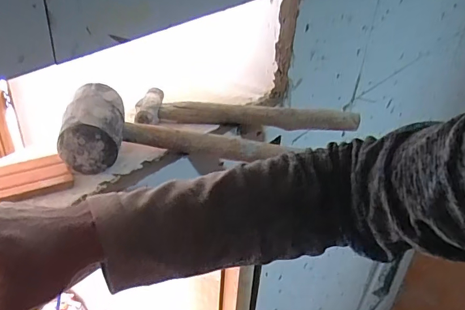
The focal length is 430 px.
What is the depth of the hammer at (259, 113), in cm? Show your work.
Opposite edges: (135, 105), (360, 116)
Physical size parallel to the image plane: about 29.8 cm
Size in the image = sqrt((360 - 135)^2 + (116 - 105)^2) = 225 px
Distance from the camera = focal length * physical size / size in the image = 430 * 29.8 / 225 = 57.0 cm
